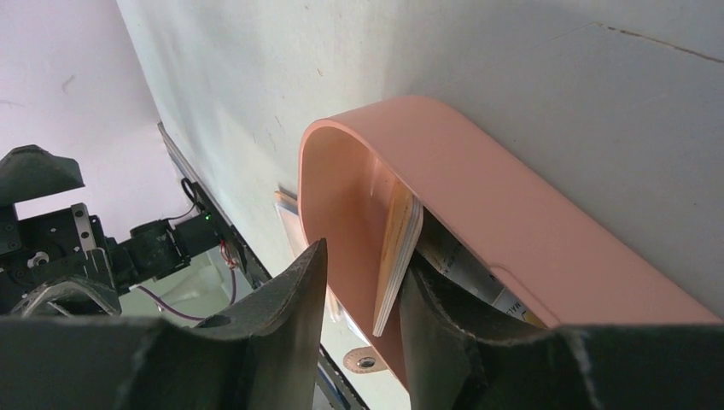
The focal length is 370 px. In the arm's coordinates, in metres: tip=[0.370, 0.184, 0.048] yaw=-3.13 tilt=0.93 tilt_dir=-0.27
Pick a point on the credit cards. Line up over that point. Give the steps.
Credit cards: pixel (399, 248)
Spot straight below the gripper: (426, 211)
Gap right in the image ~ 0.023 m, after correcting for the viewing angle (in raw pixels, the point is left of the landing spot)
Gap up in the image ~ 0.017 m, after correcting for the viewing angle (in raw pixels, the point is below the landing spot)
Image right, in the arm's axes = (cos(yaw), sin(yaw)) = (cos(-3.13), sin(-3.13)) = (-1.000, -0.012)
Image up, in the arm's axes = (-sin(yaw), cos(yaw)) = (0.012, -1.000)
Move = gap right * image right + gap up * image up = 0.023 * (-1.000, -0.012) + 0.017 * (0.012, -1.000) = (-0.023, -0.017) m
Target = tip + move = (0.370, 0.184) + (-0.023, -0.017) = (0.347, 0.167) m
Length of the move = sqrt((-0.023)**2 + (-0.017)**2) = 0.029 m
Lined up before moving (within 0.02 m)? 0.029 >= 0.02, so no
